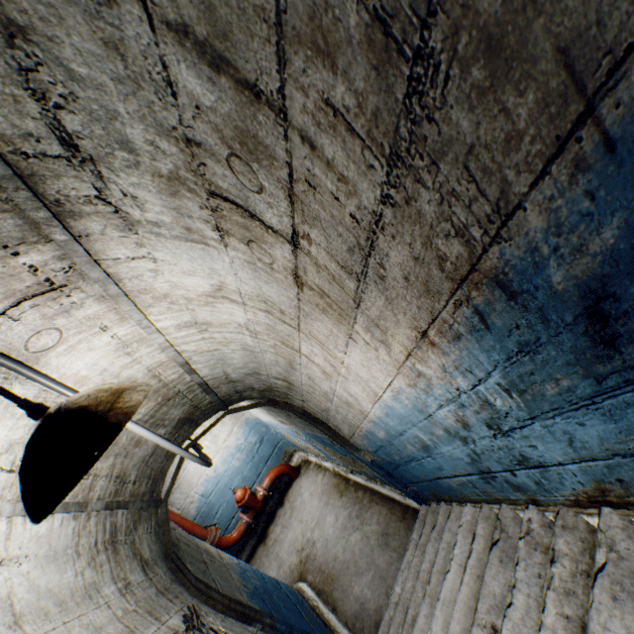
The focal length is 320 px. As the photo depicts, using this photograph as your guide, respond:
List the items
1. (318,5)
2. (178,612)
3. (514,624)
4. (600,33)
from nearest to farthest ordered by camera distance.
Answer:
1. (600,33)
2. (318,5)
3. (514,624)
4. (178,612)

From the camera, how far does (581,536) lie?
163cm

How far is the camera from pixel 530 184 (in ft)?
1.99

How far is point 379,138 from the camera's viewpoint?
2.25 ft

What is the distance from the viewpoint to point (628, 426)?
1.00 m

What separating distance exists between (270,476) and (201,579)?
140 inches

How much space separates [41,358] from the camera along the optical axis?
117 centimetres

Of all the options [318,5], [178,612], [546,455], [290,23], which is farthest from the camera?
[178,612]

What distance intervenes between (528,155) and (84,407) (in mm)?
1286

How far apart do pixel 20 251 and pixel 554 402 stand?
5.76 ft

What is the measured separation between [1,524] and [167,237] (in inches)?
49.9

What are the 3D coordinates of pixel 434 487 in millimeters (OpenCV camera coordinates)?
(1138, 1656, 3072)

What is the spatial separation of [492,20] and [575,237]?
42 centimetres

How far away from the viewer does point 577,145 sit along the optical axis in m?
0.53

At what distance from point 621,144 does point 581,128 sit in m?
0.06

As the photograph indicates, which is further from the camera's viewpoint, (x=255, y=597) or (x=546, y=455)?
(x=255, y=597)

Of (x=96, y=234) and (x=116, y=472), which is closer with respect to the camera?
(x=96, y=234)

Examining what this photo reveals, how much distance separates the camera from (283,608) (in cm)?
341

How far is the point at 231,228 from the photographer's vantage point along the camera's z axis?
3.66ft

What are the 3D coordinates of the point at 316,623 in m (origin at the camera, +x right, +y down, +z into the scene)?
(-0.01, 3.48, 3.60)

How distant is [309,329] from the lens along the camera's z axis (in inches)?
64.2

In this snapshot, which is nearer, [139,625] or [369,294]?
[369,294]

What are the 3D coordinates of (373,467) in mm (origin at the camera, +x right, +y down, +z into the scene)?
(650, 1713, 3617)
